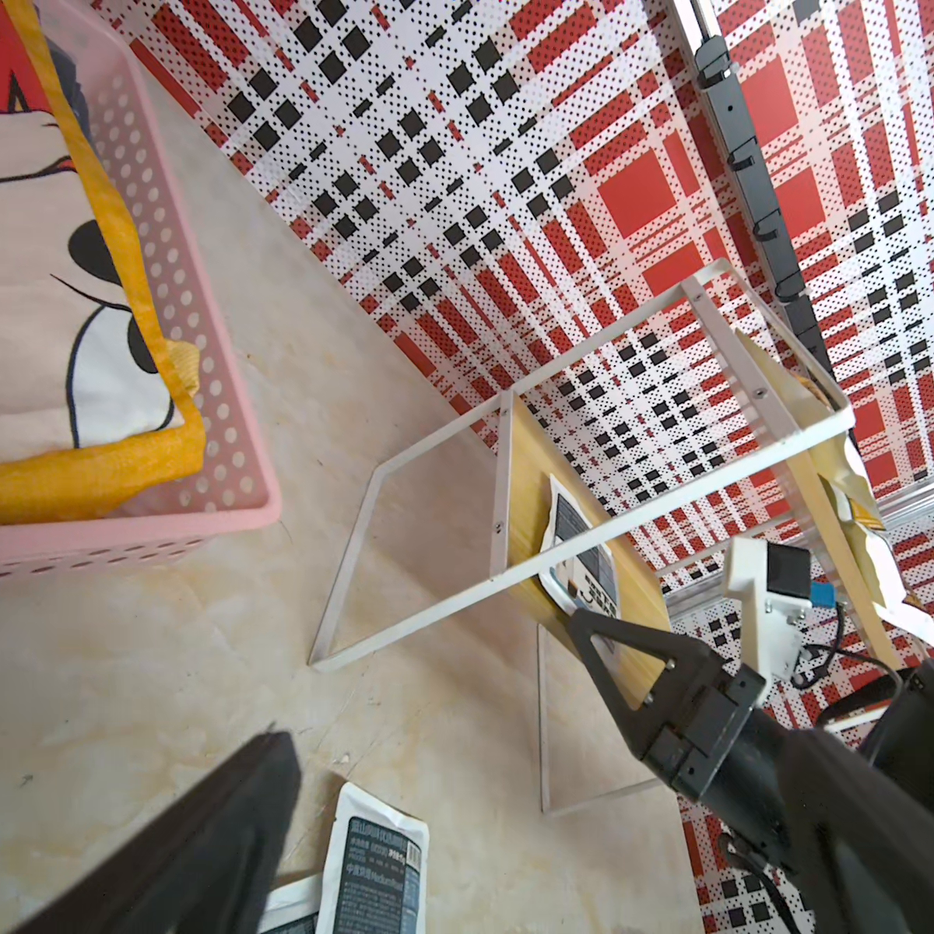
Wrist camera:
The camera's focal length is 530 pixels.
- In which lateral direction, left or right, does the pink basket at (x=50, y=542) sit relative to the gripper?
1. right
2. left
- 2
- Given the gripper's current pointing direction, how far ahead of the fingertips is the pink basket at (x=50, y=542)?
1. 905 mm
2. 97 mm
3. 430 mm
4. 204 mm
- 2
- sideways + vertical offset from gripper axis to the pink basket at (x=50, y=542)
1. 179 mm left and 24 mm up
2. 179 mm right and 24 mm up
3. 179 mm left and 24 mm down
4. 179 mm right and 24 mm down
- 3
